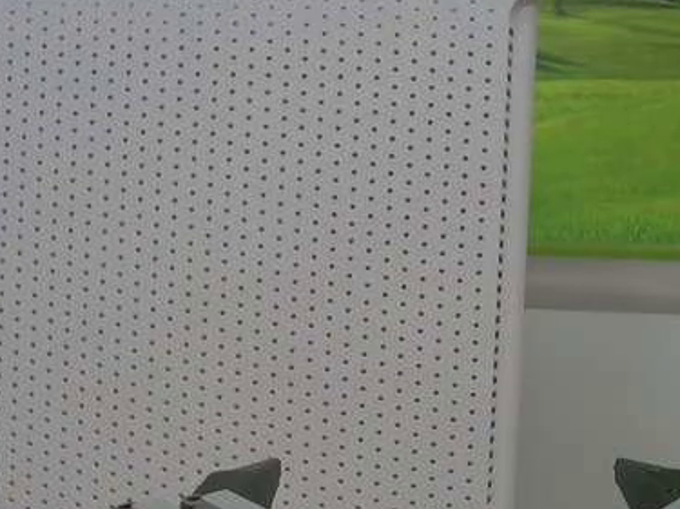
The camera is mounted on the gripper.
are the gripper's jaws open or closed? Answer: open
So how far away from us is point <432, 299> in this picture? No need to be exact. Answer: The camera is 64 cm from point <432, 299>.
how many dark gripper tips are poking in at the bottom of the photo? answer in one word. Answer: two
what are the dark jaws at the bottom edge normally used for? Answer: gripping things
which one closer to camera, point <575, 28> or the white perforated appliance near <249, 317>? Answer: Closer: the white perforated appliance near <249, 317>
